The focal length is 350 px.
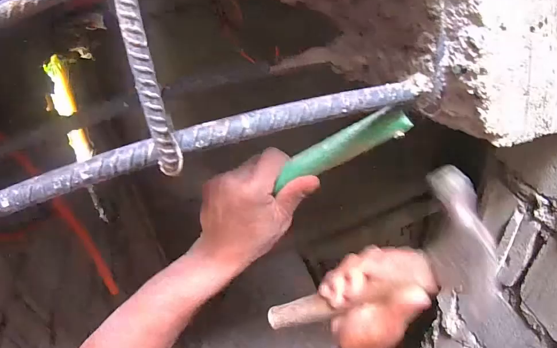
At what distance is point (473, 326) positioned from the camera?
681 mm

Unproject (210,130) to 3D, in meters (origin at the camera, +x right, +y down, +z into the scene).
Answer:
(-0.041, -0.027, 0.210)

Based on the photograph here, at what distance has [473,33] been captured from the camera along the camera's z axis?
19.5 cm

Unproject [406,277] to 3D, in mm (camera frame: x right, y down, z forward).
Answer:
(108, 84, 270)

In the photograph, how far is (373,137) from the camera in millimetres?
288

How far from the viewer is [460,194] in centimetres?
23.6

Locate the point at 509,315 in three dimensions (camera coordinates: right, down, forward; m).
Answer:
(0.475, 0.274, 0.560)

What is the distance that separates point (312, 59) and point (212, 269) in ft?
0.742

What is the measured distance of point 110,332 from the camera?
0.305m

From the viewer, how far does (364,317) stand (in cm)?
29.1

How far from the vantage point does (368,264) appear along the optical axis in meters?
0.310

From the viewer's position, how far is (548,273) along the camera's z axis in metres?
0.447

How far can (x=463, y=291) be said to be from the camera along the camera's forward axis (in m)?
0.703
